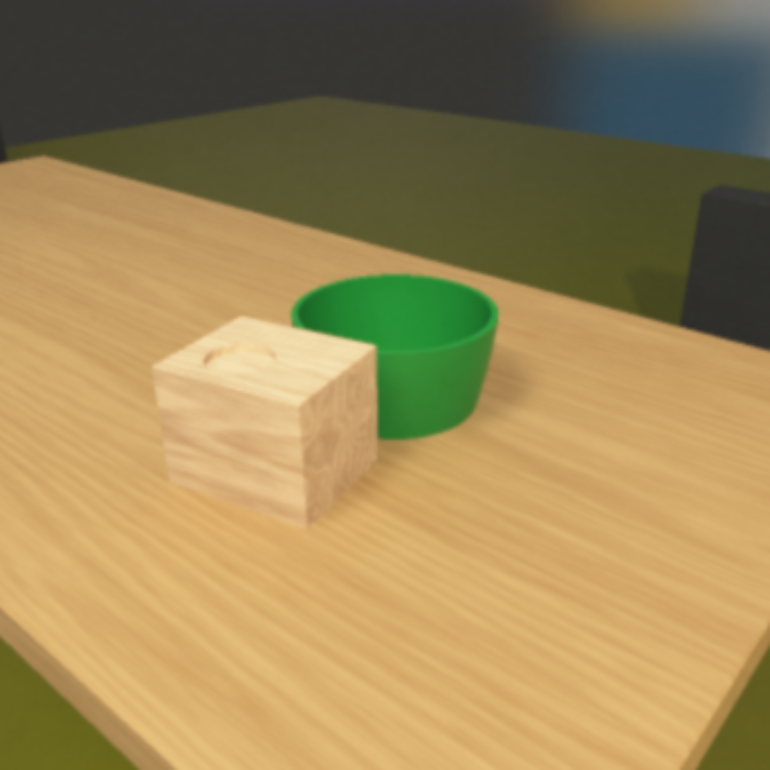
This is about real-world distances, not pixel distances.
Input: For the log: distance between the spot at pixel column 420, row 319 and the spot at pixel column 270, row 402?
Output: approximately 22.1 centimeters
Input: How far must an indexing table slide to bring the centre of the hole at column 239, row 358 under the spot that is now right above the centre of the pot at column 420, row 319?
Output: approximately 13.0 centimeters
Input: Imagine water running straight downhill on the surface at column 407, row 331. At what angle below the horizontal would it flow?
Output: approximately 79°
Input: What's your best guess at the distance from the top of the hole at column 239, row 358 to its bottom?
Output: approximately 0.5 centimeters
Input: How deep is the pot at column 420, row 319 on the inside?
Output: approximately 6.3 centimeters
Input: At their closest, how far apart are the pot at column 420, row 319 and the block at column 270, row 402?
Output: approximately 0.6 centimeters
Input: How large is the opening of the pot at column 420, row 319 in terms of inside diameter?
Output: approximately 13.0 centimeters
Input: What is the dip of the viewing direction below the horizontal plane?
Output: approximately 28°
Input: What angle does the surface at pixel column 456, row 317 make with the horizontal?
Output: approximately 81°
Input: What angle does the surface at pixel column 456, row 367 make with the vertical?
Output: approximately 8°
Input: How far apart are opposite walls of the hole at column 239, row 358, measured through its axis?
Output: approximately 4.0 centimeters
